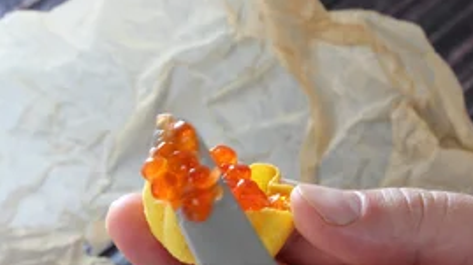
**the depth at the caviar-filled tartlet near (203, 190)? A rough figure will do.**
~52 cm

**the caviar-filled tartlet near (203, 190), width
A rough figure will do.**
~4 cm

